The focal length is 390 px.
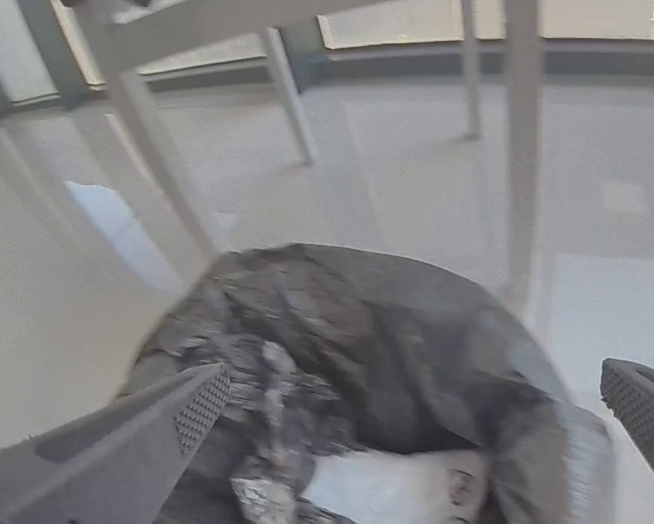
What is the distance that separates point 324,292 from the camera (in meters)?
0.225

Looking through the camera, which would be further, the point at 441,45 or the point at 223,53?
the point at 223,53

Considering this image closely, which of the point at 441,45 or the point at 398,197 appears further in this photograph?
the point at 441,45

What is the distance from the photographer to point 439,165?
0.644 metres

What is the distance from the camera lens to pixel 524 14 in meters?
0.205

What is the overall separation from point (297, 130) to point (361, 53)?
0.419 meters

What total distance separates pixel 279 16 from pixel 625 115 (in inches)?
27.56

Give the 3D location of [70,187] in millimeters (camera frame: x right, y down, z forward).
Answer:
(-757, -180, 1063)

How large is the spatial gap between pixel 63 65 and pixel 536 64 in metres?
2.110

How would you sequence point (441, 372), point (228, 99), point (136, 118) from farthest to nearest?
1. point (228, 99)
2. point (136, 118)
3. point (441, 372)

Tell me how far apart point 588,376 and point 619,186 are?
317 mm

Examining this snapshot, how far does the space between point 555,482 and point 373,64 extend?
3.304 feet

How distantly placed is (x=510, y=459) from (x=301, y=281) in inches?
5.56

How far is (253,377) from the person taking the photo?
0.755 ft

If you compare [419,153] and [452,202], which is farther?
[419,153]

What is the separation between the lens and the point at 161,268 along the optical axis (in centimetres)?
69.3

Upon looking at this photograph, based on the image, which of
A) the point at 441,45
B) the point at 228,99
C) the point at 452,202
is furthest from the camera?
the point at 228,99

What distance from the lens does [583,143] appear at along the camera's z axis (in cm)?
56.2

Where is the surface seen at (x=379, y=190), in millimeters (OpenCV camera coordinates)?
(87, -120, 651)

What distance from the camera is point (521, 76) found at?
239 mm

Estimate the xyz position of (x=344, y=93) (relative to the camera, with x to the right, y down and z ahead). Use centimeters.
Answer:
(3.5, -43.1, 95.0)

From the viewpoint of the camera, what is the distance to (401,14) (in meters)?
0.868

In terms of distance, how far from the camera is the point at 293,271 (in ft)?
0.766
